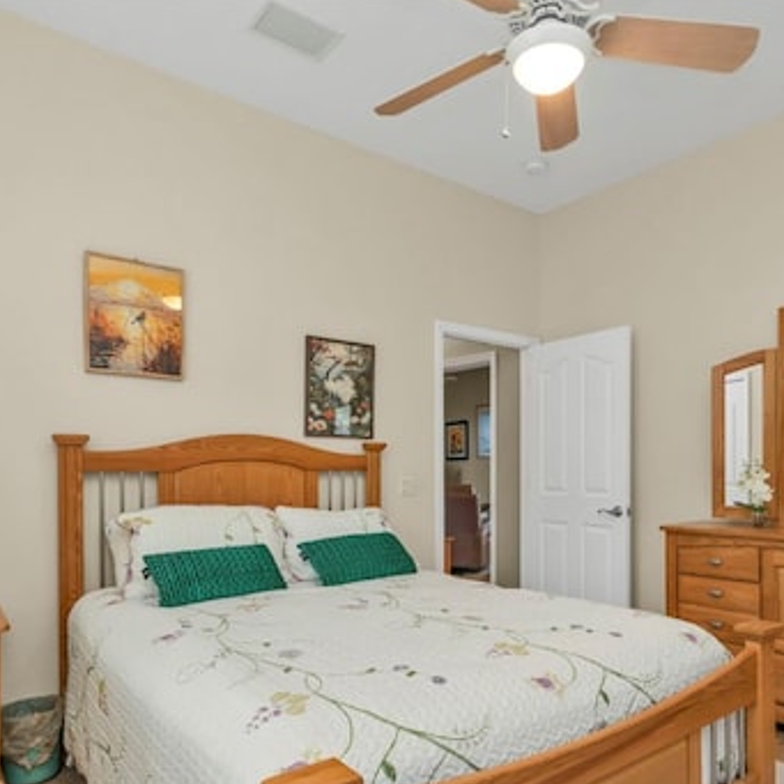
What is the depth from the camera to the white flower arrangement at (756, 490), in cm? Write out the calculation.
Edge pixels: (753, 461), (753, 512)
Physical size across the view ≈ 25.6 cm
Apparent size = 512 - 461 = 51 px
Focal length ≈ 670 px
Depth = focal length · physical size / apparent size = 670 · 25.6 / 51 = 336.3 cm
